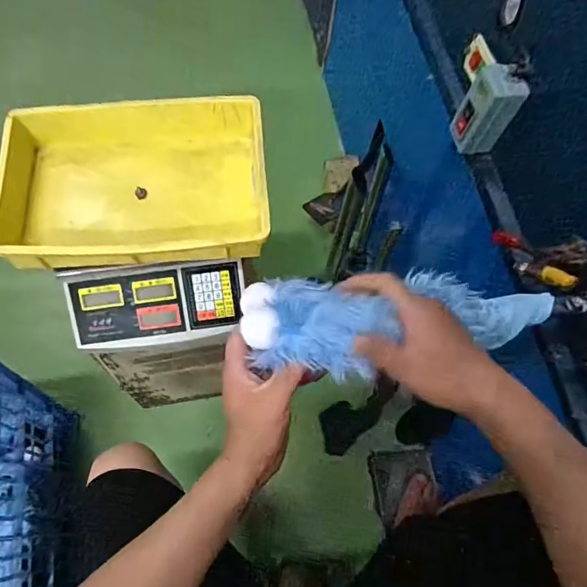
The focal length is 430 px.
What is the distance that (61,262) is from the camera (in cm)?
58.3

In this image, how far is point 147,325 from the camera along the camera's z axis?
0.630 metres

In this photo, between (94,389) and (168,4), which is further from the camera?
(168,4)

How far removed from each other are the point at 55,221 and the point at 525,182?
2.207ft

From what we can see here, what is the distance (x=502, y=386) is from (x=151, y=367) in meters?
0.631

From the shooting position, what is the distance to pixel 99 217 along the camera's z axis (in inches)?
25.26

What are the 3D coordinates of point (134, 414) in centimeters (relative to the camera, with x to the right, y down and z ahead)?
(-43.8, 33.4, 109.7)

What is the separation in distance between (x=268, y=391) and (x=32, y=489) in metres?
0.642

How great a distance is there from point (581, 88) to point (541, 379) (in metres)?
0.353

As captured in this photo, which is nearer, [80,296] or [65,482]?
[80,296]

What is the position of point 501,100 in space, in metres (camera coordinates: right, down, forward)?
(0.269, -0.244, 0.662)

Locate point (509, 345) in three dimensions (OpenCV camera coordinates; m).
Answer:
(0.296, 0.082, 0.635)

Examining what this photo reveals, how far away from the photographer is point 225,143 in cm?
70.3

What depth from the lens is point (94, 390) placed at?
3.649ft

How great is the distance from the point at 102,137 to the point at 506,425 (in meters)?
0.698

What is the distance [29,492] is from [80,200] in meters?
0.528

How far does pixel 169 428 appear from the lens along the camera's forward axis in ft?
3.490

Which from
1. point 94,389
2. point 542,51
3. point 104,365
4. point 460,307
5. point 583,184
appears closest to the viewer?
point 460,307

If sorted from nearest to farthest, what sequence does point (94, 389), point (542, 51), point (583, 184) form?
point (583, 184), point (542, 51), point (94, 389)

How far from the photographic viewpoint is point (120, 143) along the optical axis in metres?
0.729

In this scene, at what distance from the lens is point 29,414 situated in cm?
75.5

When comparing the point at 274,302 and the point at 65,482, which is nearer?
the point at 274,302

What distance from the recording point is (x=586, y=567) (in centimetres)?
28.6
